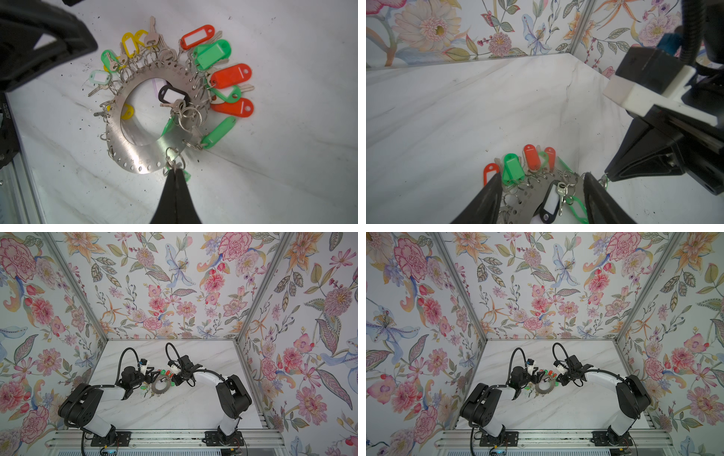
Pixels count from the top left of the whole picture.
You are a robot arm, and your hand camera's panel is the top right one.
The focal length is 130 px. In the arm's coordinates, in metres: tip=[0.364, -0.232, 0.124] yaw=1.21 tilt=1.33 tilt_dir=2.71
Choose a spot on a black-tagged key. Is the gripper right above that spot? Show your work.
Black-tagged key: pixel (550, 203)
Spot straight below the gripper: (519, 216)
Error right in the image ≈ 0.038 m
Error up in the image ≈ 0.011 m
Image right, in the arm's axes = (cos(yaw), sin(yaw)) = (cos(1.21), sin(1.21)) = (0.353, 0.936)
Image up, in the arm's axes = (-sin(yaw), cos(yaw)) = (-0.936, 0.353)
Move = error right × image right + error up × image up = 0.038 × (0.353, 0.936) + 0.011 × (-0.936, 0.353) = (0.003, 0.039) m
Target = tip + move = (0.364, -0.232) + (0.003, 0.039) = (0.367, -0.193) m
Distance to move = √(0.003² + 0.039²) = 0.039 m
Lined up (within 0.02 m)? 0.039 ≥ 0.02, so no
